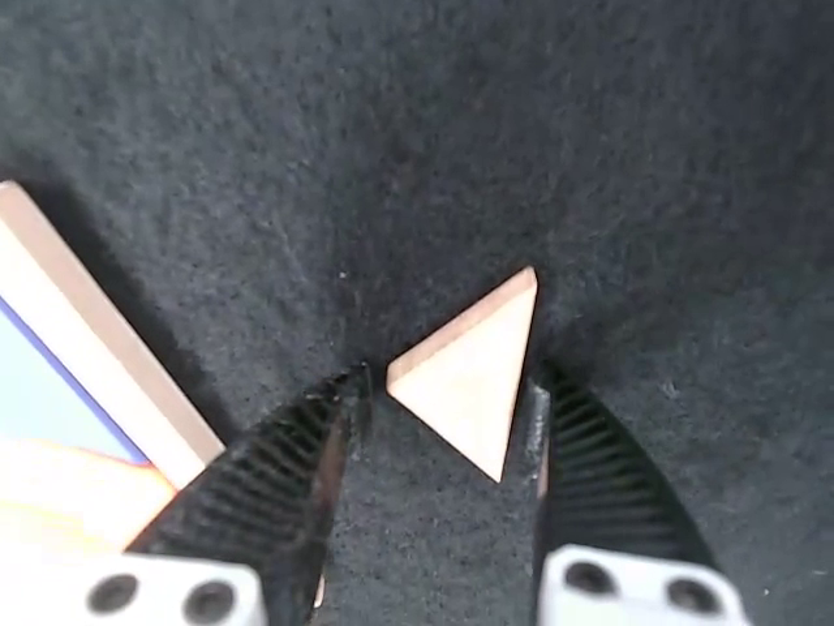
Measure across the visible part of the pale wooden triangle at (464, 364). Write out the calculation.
Actual span ≈ 2.3 cm
Edge pixels: (404, 353), (520, 376)
Span in pixels = √((520 − 404)² + (376 − 353)²) = 118 px
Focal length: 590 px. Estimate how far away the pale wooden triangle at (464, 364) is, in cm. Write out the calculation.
Depth = focal length × actual span / span in pixels = 590 × 2.3 / 118 = 11.5 cm
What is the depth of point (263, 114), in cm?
9.0
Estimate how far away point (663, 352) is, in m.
0.117
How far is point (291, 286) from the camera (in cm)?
10.7
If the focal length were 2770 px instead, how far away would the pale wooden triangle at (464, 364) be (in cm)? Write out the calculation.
Depth = focal length × actual span / span in pixels = 2770 × 2.3 / 118 = 54.0 cm
